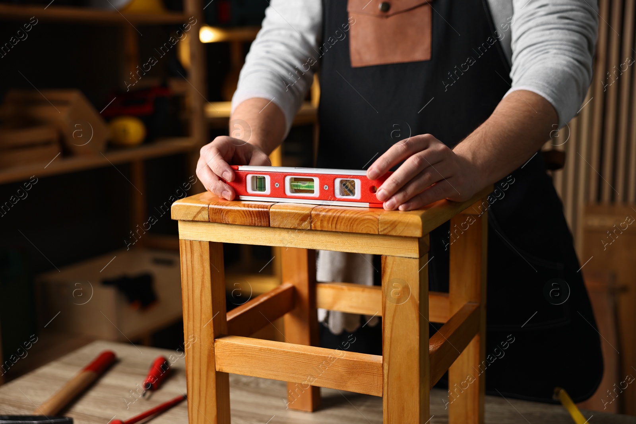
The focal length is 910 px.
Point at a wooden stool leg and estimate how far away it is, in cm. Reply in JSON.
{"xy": [301, 319], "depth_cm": 149.8}
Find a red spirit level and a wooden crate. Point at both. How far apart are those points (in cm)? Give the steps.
Red spirit level: at (307, 185), depth ≈ 118.8 cm
Wooden crate: at (108, 301), depth ≈ 261.5 cm
Difference across the image ≈ 65.8 cm
Depth difference = 261.5 − 118.8 = 142.7 cm
Distance = √(difference across the image² + depth difference²) = √(65.8² + 142.7²) = 157.1 cm
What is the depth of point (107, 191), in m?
3.166
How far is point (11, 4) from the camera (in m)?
2.256
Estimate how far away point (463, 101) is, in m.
1.620
